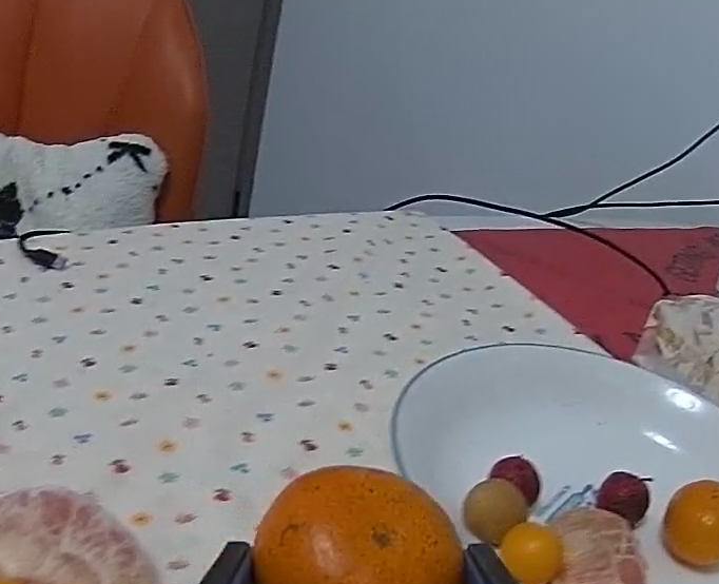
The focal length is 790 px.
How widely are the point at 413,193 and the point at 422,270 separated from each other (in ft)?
2.957

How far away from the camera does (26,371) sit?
36.6cm

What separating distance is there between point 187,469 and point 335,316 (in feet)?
0.564

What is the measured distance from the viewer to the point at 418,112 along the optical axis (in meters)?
1.412

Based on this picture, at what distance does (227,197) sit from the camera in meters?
1.970

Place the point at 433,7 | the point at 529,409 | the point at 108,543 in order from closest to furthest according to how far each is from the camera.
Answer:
the point at 108,543 < the point at 529,409 < the point at 433,7

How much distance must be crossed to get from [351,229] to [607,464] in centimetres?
29.9

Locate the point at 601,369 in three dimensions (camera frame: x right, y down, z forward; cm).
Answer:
(12.8, 3.9, 40.2)

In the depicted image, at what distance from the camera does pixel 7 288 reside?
436mm

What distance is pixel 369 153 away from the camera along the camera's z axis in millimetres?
1555

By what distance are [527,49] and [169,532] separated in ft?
3.489

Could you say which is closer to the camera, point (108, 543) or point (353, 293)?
point (108, 543)

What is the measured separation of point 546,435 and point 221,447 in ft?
0.521

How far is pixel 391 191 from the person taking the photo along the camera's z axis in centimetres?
150.4

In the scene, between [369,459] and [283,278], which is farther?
[283,278]

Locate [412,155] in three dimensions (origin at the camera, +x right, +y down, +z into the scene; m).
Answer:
(0.097, -0.253, 1.439)

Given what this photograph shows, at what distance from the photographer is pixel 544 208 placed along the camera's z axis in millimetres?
1189

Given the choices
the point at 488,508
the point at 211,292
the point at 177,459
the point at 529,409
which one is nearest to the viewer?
the point at 488,508

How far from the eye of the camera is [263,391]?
38.8cm

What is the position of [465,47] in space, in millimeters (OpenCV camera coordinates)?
(179, -420, 1297)

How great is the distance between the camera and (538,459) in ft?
1.199

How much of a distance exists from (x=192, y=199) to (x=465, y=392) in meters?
0.575

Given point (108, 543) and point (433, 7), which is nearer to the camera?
point (108, 543)
